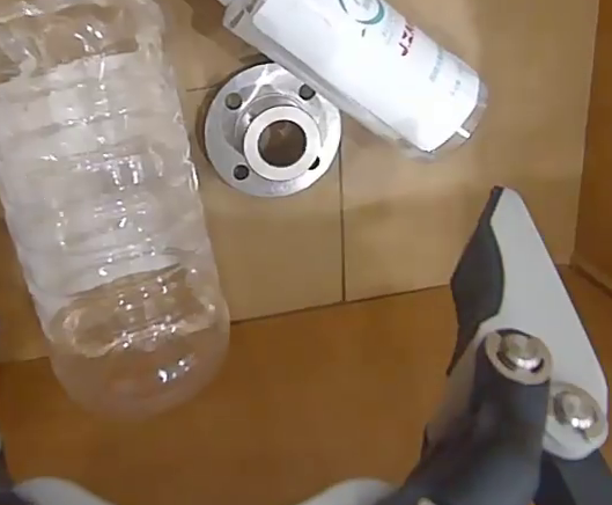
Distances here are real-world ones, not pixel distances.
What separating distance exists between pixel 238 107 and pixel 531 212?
15.0 centimetres

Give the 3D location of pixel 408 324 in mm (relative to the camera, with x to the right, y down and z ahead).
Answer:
(43, 30, 251)

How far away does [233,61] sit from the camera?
0.209 meters

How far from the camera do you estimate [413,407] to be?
20.8cm

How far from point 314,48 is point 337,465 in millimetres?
135

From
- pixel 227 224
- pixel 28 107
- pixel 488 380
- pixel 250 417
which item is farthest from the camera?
pixel 227 224

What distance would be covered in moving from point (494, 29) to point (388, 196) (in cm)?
8.2

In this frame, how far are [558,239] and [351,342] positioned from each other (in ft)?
0.395

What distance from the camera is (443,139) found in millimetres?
211

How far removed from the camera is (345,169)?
0.796ft

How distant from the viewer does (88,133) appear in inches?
6.38

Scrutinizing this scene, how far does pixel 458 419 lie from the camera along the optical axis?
0.281 ft

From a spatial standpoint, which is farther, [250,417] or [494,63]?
[494,63]

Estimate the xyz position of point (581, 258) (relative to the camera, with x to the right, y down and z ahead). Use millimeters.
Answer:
(130, 2, 289)

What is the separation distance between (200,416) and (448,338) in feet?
0.340

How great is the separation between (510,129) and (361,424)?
5.64 inches

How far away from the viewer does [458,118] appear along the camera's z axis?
20.7 centimetres

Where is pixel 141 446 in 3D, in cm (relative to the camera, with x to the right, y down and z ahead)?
(-5.7, 6.8, 19.6)

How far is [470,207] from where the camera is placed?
26.8cm

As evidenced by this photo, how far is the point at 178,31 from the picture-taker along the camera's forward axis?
19.7 cm

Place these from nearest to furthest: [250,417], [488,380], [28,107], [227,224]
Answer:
[488,380], [28,107], [250,417], [227,224]

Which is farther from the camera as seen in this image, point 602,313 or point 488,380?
point 602,313
